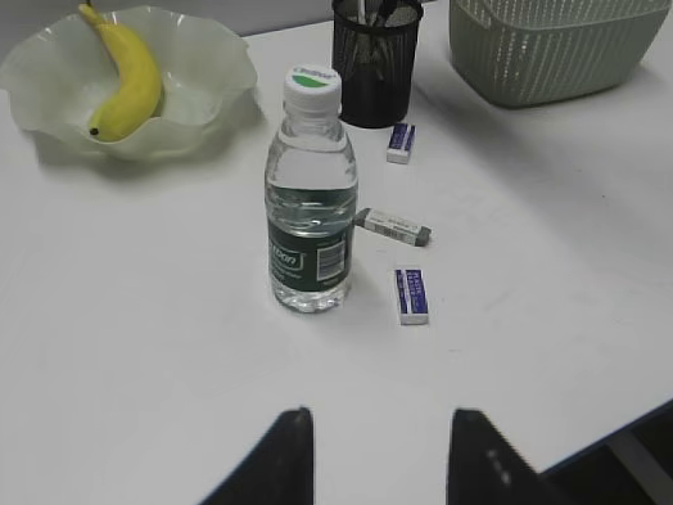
Question: A pointer held at the bottle near (310, 166) should indicate the eraser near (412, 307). Which way in the image does it aim horizontally, left or right?
(A) right (B) left
Answer: A

Question: If the eraser rolls and bumps the bottle near (310, 166), does the bottle near (310, 166) get pushed left or right as the camera sees it?
(A) right (B) left
Answer: B

